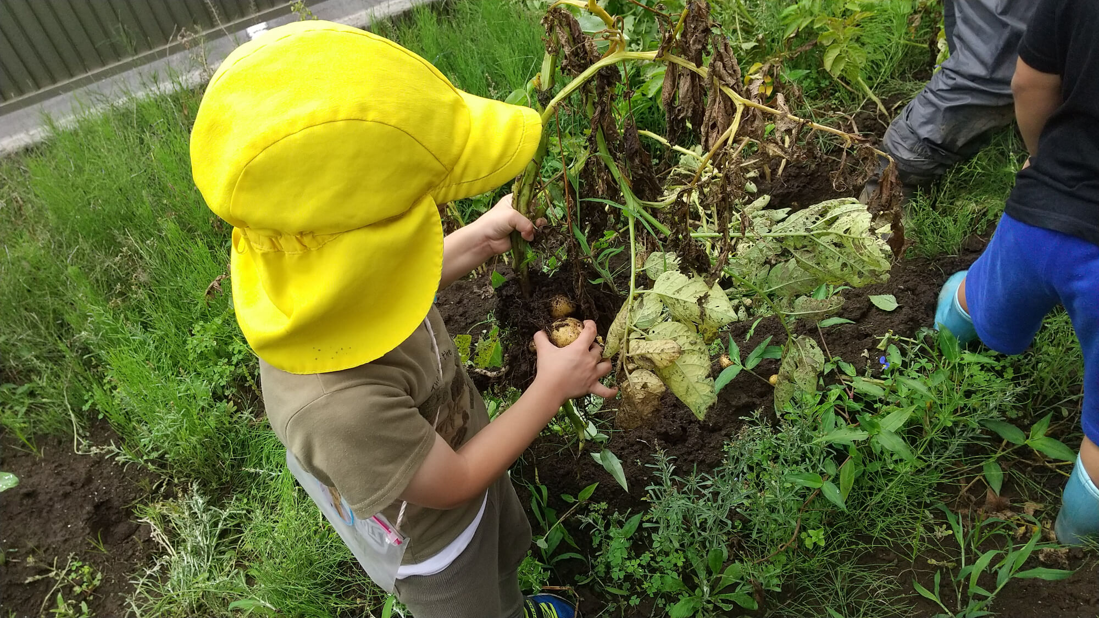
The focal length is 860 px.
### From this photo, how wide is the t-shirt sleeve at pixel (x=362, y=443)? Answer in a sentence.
From the image, the width of the t-shirt sleeve at pixel (x=362, y=443) is estimated at 0.127 m.

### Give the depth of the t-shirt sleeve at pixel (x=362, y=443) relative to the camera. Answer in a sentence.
The depth of the t-shirt sleeve at pixel (x=362, y=443) is 0.759 m.

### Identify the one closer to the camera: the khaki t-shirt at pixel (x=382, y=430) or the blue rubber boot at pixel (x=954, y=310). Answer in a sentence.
Between the khaki t-shirt at pixel (x=382, y=430) and the blue rubber boot at pixel (x=954, y=310), the one that comes first in depth is the khaki t-shirt.

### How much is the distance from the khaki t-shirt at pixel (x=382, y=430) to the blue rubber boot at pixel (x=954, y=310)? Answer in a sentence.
The Euclidean distance from the khaki t-shirt at pixel (x=382, y=430) to the blue rubber boot at pixel (x=954, y=310) measures 0.831 m.

